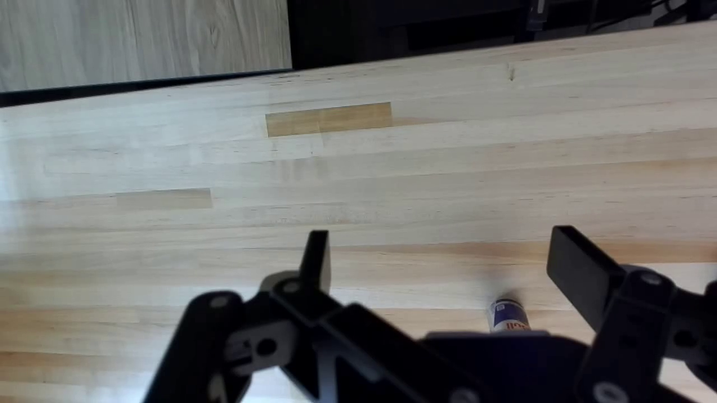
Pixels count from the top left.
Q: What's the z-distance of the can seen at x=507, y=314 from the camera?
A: 542 mm
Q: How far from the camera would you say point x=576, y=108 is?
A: 518 mm
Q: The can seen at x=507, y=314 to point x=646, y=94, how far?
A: 324 mm
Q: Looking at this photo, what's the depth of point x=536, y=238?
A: 561 mm
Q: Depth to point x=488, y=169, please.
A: 556 mm
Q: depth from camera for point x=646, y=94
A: 498 mm
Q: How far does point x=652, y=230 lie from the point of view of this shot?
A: 527 mm
